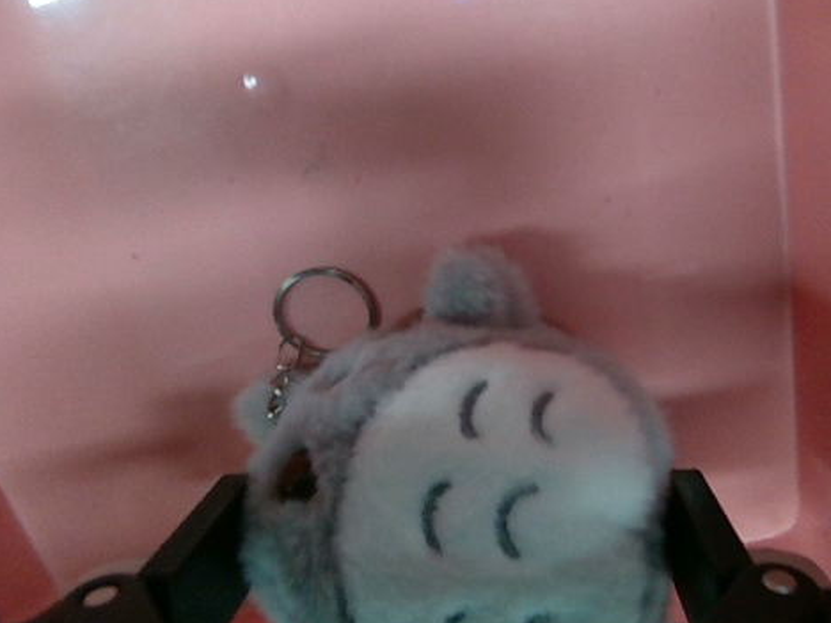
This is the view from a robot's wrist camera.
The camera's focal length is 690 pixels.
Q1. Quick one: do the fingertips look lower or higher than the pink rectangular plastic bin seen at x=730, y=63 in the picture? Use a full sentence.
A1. The fingertips are lower in the picture.

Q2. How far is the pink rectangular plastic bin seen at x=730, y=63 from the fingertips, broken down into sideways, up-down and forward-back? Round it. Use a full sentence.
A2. In gripper coordinates, the offset from the fingertips to the pink rectangular plastic bin is 0.06 m to the right, 0.10 m up and 0.01 m back.

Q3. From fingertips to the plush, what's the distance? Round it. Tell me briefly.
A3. Distance from the fingertips to the plush: 0.05 m.

